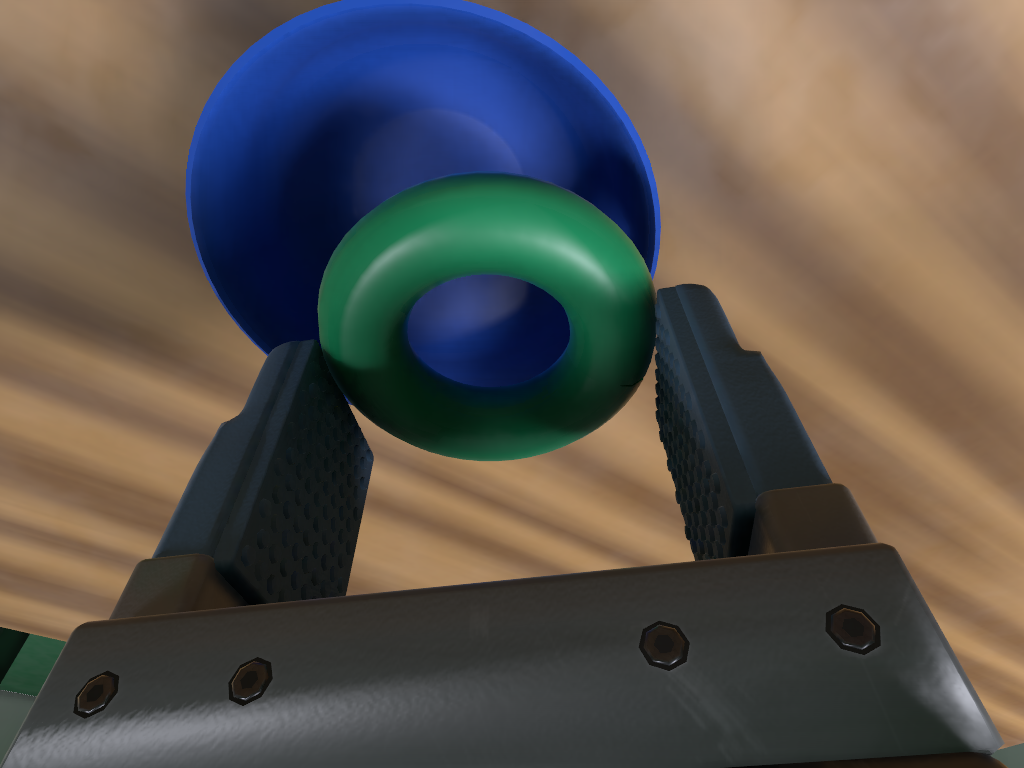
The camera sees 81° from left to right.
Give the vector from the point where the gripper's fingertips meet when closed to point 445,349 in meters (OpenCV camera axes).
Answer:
(-0.016, -0.010, 0.042)

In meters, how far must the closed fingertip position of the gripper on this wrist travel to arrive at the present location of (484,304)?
0.046

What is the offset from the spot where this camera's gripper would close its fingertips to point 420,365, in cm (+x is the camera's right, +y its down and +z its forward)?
(-1.7, -0.4, -0.1)

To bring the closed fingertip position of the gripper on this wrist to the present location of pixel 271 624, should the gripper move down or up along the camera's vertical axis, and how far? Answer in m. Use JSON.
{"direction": "down", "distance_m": 0.028}

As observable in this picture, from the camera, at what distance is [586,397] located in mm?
126

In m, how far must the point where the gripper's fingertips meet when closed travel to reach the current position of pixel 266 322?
0.061

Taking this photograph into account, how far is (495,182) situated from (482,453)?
61mm

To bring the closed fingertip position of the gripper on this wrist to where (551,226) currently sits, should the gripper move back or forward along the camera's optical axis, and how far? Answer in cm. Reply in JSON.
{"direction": "back", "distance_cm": 3.1}

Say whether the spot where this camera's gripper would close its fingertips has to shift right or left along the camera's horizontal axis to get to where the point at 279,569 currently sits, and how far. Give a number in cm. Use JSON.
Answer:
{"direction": "left", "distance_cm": 3.4}

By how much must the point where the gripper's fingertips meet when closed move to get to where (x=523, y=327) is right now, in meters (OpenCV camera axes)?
(0.006, -0.016, 0.038)

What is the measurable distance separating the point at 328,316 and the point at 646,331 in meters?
0.061

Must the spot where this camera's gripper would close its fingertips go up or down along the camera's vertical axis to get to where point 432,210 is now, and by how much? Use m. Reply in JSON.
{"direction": "up", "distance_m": 0.029}

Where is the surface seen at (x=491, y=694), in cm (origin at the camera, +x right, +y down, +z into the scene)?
(-0.2, 3.0, 5.8)

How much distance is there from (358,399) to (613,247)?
2.38 inches

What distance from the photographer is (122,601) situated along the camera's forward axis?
3.14 inches

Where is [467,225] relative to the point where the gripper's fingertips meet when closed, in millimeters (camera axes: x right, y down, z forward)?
(-4, -26, -32)

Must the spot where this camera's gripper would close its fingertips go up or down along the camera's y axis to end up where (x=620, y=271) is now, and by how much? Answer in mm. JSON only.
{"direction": "up", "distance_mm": 20}

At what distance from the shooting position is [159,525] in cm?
26.1

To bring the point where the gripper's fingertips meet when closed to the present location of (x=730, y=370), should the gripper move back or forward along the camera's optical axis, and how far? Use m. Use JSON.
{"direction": "back", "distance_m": 0.037}

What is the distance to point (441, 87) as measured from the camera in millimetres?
134
